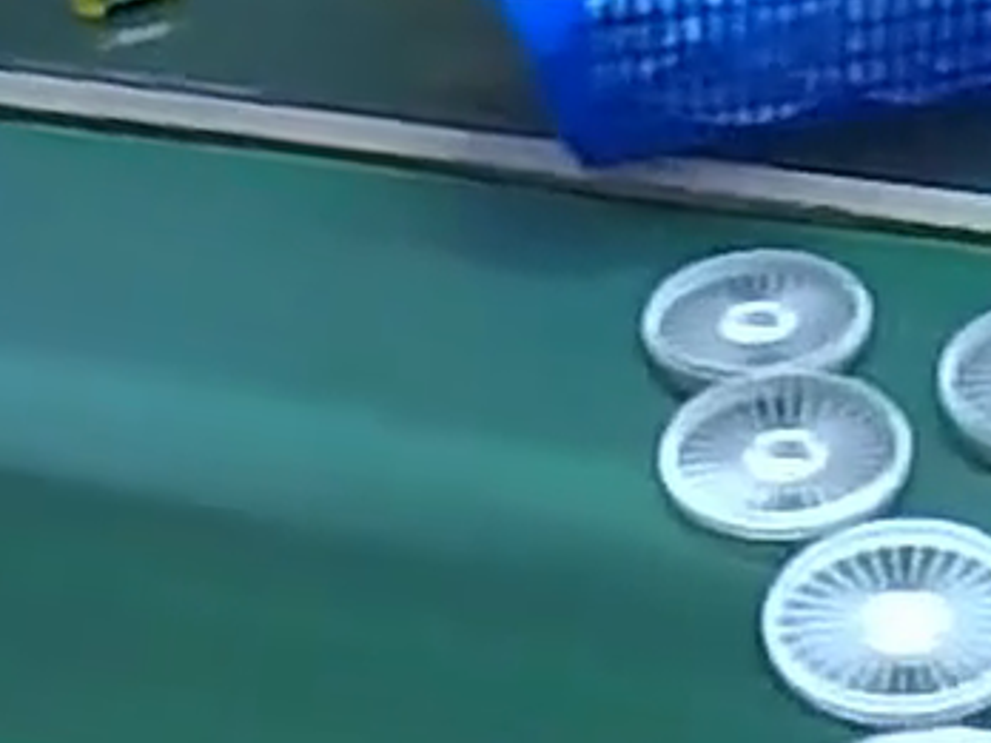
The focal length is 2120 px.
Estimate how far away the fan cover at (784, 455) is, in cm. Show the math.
Edges: (655, 455), (913, 455)
Actual size ≈ 9.6 cm
Size in the image = 913 - 655 = 258 px
Distance from the camera = focal length × actual size / size in the image = 2120 × 9.6 / 258 = 78.9 cm
